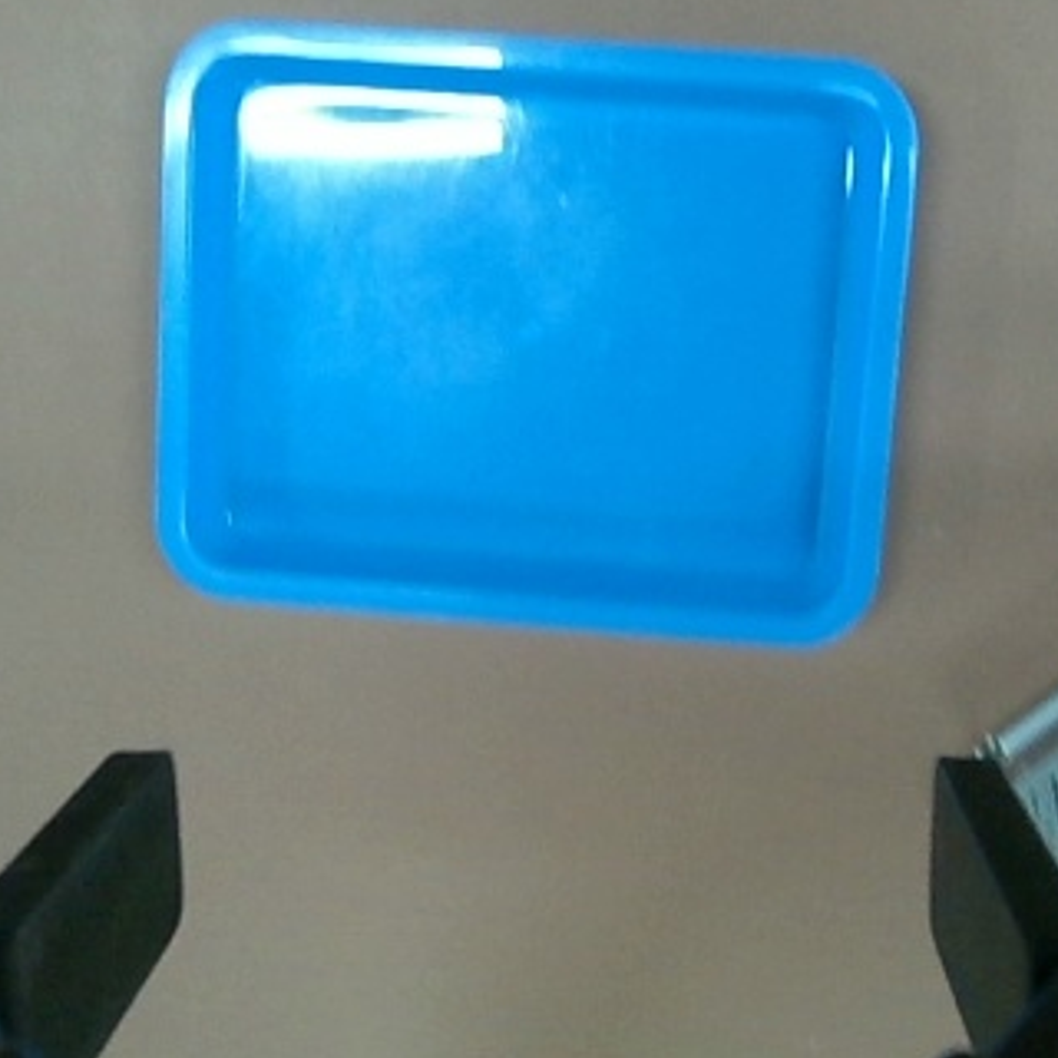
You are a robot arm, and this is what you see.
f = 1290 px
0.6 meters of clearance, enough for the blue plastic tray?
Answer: yes
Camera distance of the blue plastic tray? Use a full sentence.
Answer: The estimated depth of the blue plastic tray from the camera is 0.603 meters.
